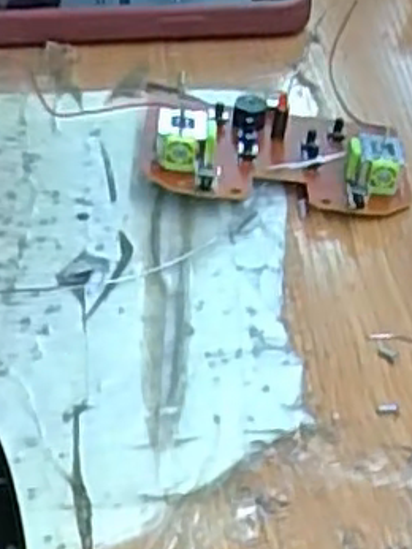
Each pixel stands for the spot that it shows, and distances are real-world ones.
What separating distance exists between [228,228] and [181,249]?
18 mm

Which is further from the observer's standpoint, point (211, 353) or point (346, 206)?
point (346, 206)

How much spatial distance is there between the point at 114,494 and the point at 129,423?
0.95 inches

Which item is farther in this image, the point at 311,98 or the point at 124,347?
the point at 311,98

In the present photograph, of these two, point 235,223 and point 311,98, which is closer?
point 235,223

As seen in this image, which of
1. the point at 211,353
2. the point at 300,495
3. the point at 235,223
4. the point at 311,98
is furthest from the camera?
the point at 311,98

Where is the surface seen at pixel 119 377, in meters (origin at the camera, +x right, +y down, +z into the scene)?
(-0.023, 0.028, 0.252)

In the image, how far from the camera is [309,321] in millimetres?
269

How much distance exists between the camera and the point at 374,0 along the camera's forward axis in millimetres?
429

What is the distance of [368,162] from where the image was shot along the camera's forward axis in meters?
0.306

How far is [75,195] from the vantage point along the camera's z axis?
12.46 inches

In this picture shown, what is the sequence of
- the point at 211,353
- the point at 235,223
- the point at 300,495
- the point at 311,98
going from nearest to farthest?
the point at 300,495 → the point at 211,353 → the point at 235,223 → the point at 311,98

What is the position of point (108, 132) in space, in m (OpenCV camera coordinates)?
(-0.034, -0.050, 0.345)

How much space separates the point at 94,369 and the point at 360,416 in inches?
2.89

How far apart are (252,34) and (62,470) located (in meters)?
0.236

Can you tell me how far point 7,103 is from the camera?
36.1cm

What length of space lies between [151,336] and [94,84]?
0.148 metres

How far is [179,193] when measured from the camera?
0.305 meters

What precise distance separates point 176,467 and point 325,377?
5.2 centimetres

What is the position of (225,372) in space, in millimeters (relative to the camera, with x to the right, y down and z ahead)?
(5, 27, 253)

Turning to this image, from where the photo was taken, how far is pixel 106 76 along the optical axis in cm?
38.0

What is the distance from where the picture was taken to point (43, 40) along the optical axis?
1.297ft

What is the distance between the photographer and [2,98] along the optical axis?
362 mm
